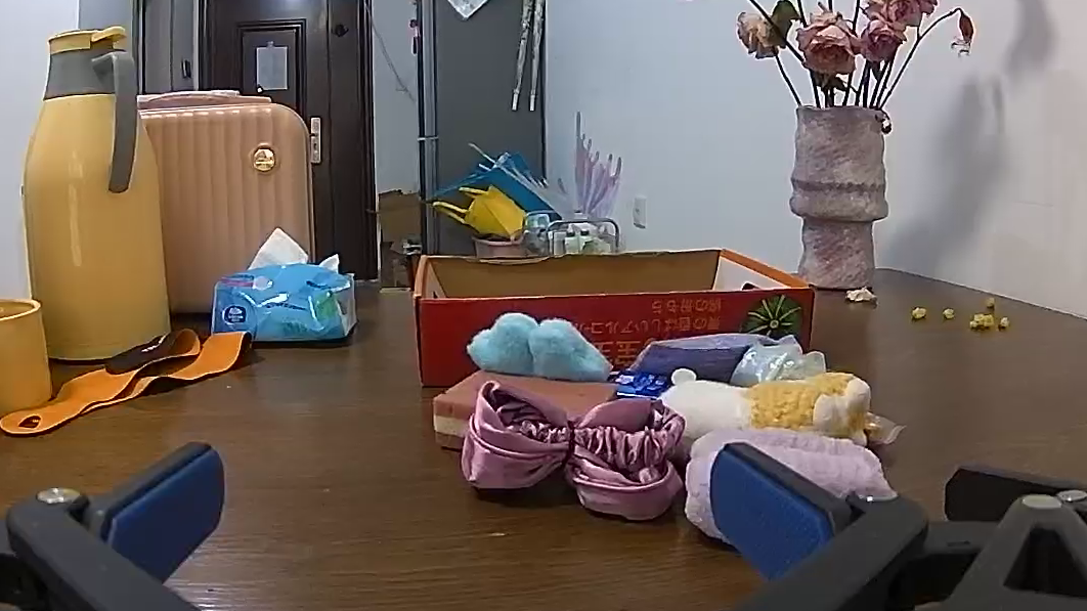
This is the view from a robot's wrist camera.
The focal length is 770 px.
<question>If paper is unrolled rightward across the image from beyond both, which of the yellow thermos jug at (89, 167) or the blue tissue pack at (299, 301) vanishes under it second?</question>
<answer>The blue tissue pack</answer>
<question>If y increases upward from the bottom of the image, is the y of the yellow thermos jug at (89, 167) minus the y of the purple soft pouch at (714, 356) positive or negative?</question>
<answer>Positive</answer>
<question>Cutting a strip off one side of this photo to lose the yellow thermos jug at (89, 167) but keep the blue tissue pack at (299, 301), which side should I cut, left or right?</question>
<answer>Left</answer>
